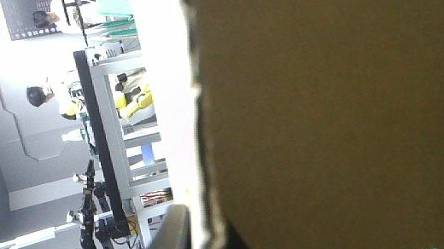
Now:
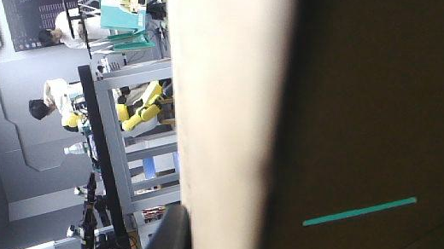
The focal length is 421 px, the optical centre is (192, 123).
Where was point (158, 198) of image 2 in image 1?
[156, 183]
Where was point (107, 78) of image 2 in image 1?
[103, 63]
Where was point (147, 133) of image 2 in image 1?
[145, 121]
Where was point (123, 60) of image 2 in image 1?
[120, 48]
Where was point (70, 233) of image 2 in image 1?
[70, 218]
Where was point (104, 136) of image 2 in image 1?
[102, 122]
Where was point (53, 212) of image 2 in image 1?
[53, 201]
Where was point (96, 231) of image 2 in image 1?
[95, 217]
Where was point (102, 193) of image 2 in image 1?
[101, 180]
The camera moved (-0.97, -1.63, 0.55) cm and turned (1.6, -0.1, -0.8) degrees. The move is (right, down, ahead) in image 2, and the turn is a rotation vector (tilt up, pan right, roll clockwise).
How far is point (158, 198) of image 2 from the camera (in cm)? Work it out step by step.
Same point in image 1: (156, 183)
Lens distortion: small
With the camera's turn undone = (156, 183) rotated by (-1.6, 0.1, 0.8) degrees = (156, 195)
Shift in y = 195 − 198 = -3 px, too small to triangulate
Depth by eye ≈ 209.9 cm
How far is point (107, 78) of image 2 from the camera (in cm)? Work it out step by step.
Same point in image 1: (103, 63)
Lens distortion: small
With the camera's turn undone = (103, 63) rotated by (-1.6, 0.1, 0.8) degrees = (105, 74)
Shift in y = 74 − 78 = -4 px, too small to triangulate
Depth by eye ≈ 194.7 cm
